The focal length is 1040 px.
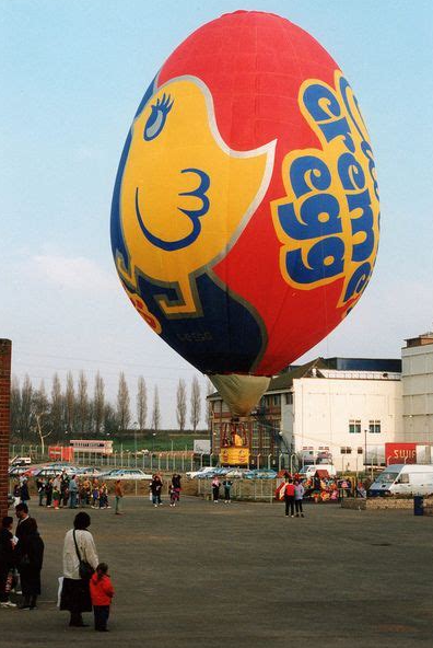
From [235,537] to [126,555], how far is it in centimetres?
501

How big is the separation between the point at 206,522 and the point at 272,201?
11.2 m

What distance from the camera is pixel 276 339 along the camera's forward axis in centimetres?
2962

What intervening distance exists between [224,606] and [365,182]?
1754 centimetres

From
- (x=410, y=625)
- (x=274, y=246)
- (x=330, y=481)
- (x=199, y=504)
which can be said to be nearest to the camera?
(x=410, y=625)

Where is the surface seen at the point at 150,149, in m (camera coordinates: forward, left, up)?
(29.79, 1.90, 5.01)

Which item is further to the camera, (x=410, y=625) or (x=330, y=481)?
(x=330, y=481)

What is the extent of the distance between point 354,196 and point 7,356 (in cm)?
1555

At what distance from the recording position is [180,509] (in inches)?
1633

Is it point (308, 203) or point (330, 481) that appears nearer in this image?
point (308, 203)

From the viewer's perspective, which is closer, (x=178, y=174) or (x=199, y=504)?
(x=178, y=174)

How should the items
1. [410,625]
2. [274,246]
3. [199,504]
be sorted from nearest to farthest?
[410,625]
[274,246]
[199,504]

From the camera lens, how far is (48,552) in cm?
2340

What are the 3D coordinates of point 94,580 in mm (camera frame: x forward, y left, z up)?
(13605, 1602, -3369)

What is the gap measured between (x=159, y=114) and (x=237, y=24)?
370cm

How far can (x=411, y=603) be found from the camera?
16.2m

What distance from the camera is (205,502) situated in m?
47.9

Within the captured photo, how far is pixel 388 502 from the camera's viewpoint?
42.5 metres

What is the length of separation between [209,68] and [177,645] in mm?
20344

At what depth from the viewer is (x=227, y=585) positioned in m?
18.2

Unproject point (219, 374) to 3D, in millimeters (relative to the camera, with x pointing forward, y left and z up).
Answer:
(30702, -81, -1506)

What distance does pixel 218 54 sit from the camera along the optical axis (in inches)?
1179

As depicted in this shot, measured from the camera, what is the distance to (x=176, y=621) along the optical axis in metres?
14.4
